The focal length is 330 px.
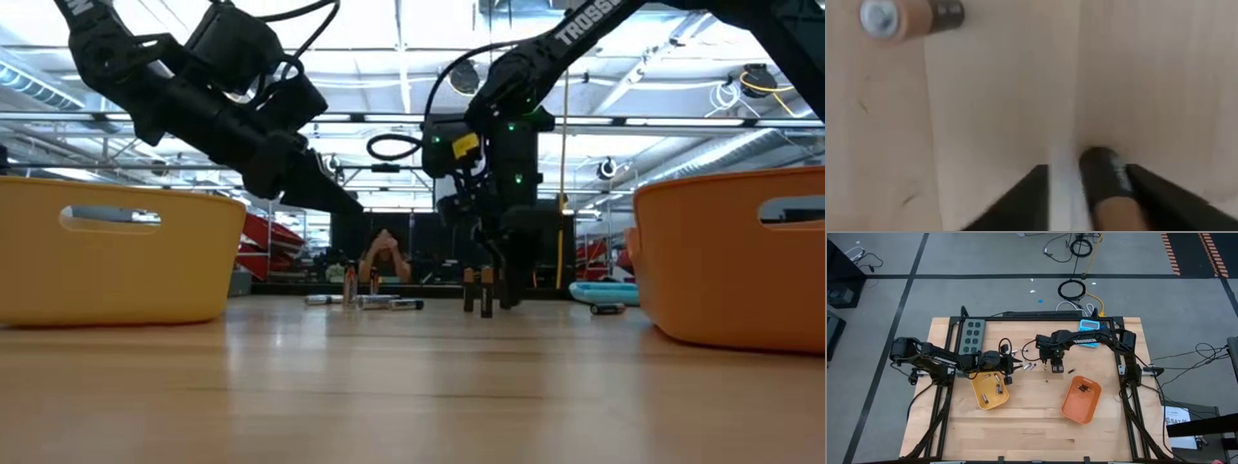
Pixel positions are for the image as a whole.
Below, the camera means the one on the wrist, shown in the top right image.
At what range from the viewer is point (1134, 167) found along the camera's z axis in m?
0.10

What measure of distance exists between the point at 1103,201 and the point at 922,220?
7.3cm

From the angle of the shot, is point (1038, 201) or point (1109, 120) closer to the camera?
point (1038, 201)

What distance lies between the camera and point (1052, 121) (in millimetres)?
106

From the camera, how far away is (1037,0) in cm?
9.6

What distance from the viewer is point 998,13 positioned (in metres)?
0.10

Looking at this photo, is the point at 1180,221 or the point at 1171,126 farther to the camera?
the point at 1171,126

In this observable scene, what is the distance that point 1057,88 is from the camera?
0.10m

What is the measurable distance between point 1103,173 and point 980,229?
3.9 centimetres

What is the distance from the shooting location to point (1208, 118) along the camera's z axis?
0.10 m

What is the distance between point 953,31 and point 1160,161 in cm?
7.8

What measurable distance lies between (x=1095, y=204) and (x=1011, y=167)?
0.04 m

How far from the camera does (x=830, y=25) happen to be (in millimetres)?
102

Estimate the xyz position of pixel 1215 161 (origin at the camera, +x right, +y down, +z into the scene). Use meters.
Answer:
(0.061, 0.015, 0.107)

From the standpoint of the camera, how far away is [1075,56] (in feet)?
0.33

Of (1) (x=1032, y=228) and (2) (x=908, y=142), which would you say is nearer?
(1) (x=1032, y=228)

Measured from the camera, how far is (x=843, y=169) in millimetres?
116

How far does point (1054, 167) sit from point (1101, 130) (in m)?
0.02

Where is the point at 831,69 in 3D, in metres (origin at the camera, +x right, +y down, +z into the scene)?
(-0.062, -0.014, 0.106)

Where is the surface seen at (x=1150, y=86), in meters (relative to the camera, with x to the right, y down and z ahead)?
(0.037, -0.009, 0.101)

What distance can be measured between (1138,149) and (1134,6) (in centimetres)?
4.4
